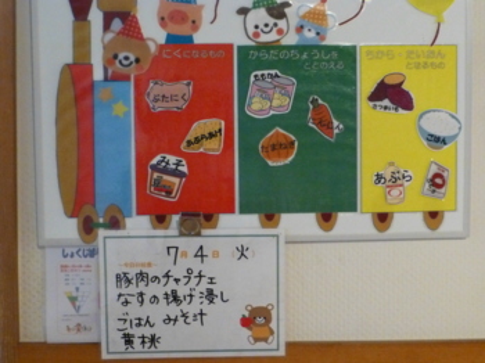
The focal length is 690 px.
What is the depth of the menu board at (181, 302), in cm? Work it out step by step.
Endpoints: (100, 294), (283, 294)
Actual span ≈ 29.7 cm
Apparent span = 283 - 100 = 183 px
Depth = focal length × actual span / apparent span = 690 × 29.7 / 183 = 112.0 cm
